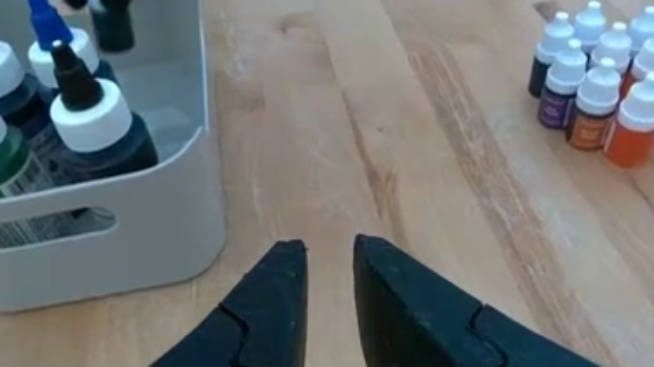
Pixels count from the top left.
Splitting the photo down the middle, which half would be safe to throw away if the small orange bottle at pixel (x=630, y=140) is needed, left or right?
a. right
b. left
b
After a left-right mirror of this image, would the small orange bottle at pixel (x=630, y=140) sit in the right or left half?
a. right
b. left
b
